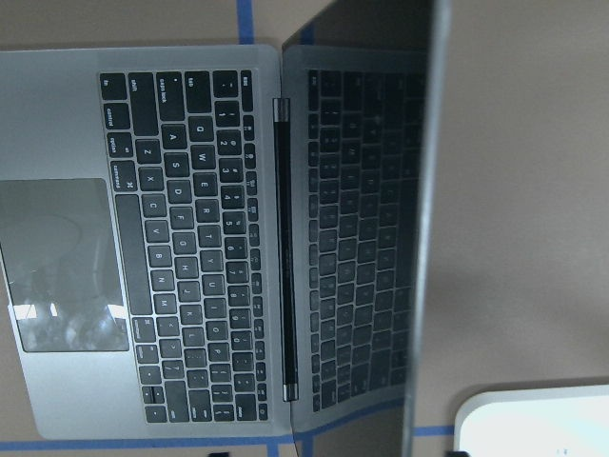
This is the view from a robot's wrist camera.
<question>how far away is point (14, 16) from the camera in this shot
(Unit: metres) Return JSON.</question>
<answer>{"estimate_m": 0.281}</answer>
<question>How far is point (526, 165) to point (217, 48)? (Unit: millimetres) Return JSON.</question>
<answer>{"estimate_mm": 222}</answer>
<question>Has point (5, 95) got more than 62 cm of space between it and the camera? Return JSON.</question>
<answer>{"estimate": false}</answer>
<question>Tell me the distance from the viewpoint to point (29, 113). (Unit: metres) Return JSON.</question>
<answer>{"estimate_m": 0.289}</answer>
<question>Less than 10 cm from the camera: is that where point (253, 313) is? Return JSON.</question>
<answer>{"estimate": false}</answer>
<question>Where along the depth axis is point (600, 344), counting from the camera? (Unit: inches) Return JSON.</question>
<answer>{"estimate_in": 13.5}</answer>
